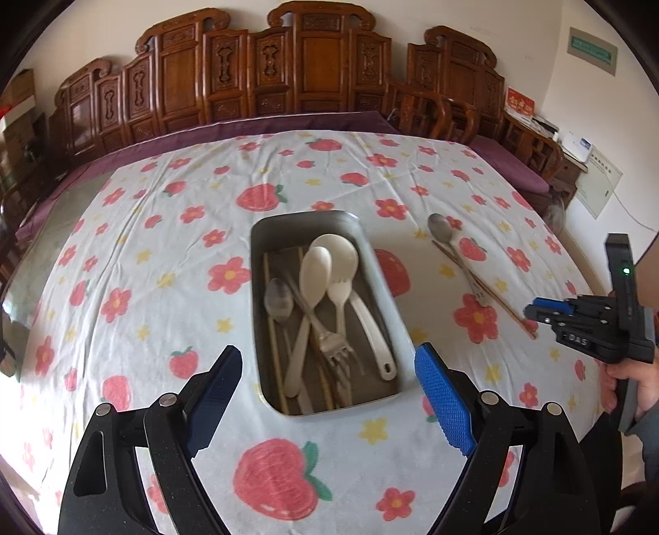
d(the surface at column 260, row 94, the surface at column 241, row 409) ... 125.9 cm.
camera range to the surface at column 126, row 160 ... 75.8 cm.
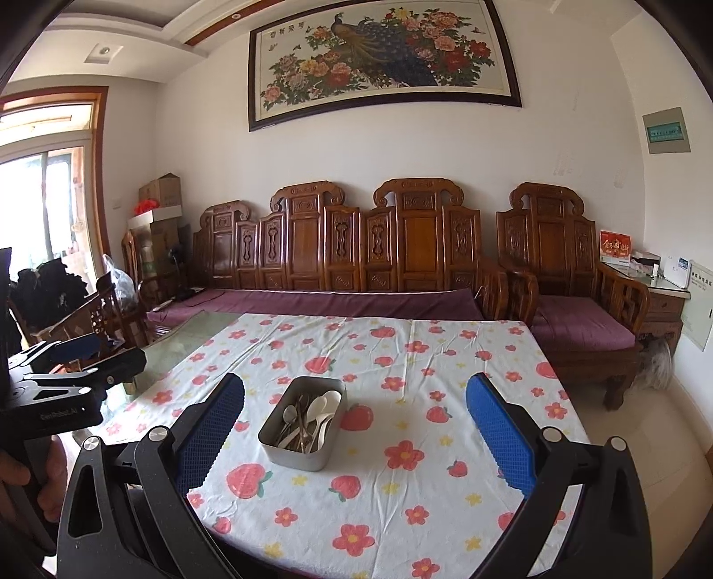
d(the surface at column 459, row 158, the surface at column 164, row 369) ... 171.5 cm.
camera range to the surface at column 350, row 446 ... 45.3 cm.
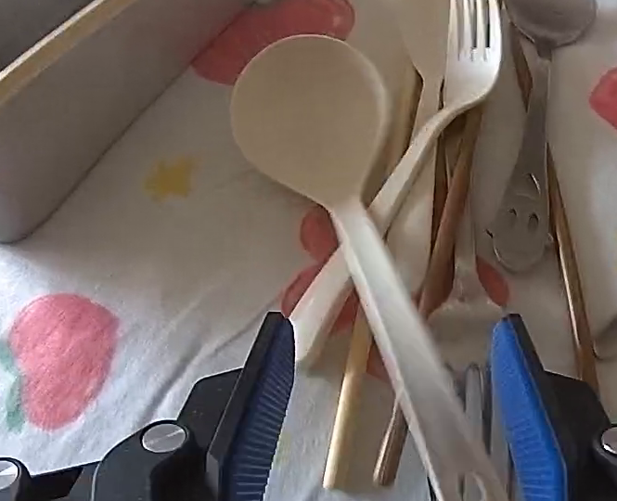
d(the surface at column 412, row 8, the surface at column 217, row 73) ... 8.8 cm.
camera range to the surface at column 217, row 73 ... 24.0 cm.
